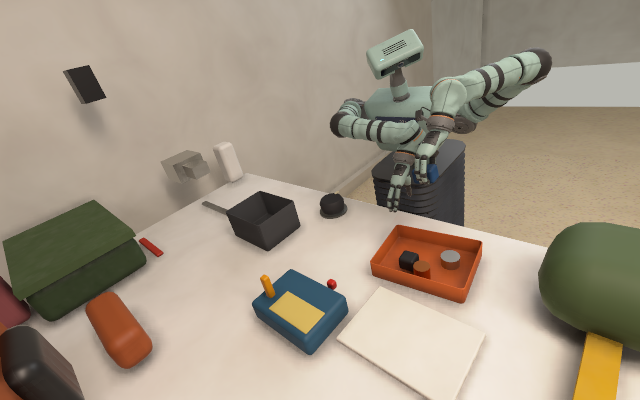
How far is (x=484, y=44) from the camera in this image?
552.9 cm

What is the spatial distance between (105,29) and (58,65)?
0.264m

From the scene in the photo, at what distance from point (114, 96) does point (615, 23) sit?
6.187m

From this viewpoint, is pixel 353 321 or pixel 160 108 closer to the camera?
pixel 353 321

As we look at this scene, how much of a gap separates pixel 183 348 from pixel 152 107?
1298mm

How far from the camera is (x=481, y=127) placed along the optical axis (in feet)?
11.872

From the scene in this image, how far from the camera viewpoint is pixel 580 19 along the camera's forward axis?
15.039 feet

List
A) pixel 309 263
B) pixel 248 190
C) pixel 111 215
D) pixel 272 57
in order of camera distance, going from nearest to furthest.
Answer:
pixel 309 263, pixel 111 215, pixel 248 190, pixel 272 57

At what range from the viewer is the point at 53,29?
51.75 inches

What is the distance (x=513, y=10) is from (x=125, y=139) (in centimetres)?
601.6

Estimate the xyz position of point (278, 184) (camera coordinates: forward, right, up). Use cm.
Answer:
(162.9, -21.6, 8.1)

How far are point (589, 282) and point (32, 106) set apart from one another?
1.940 m

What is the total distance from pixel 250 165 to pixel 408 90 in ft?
4.161

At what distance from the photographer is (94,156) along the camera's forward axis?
4.940ft

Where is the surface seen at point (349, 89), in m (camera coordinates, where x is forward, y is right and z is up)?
(2.762, 0.260, 0.975)

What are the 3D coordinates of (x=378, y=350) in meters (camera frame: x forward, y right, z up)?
(0.713, 0.133, -0.342)

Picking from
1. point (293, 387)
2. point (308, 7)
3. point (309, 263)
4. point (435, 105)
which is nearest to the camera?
point (293, 387)

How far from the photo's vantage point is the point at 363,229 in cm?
114.1

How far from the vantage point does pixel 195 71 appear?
1.770 metres

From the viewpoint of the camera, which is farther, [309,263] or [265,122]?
[265,122]

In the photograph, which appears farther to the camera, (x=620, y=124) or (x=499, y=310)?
(x=620, y=124)

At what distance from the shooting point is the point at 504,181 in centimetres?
257.4

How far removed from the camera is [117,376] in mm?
819
